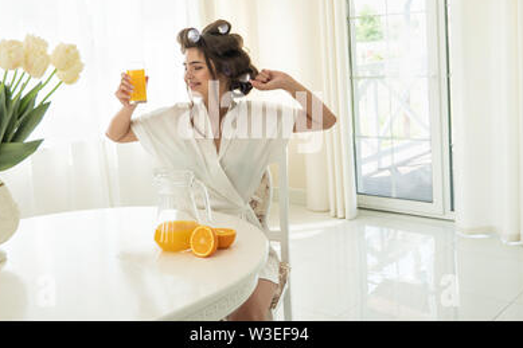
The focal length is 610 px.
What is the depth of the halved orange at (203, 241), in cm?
126.6
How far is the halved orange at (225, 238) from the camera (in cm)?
130.1
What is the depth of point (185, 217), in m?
1.282
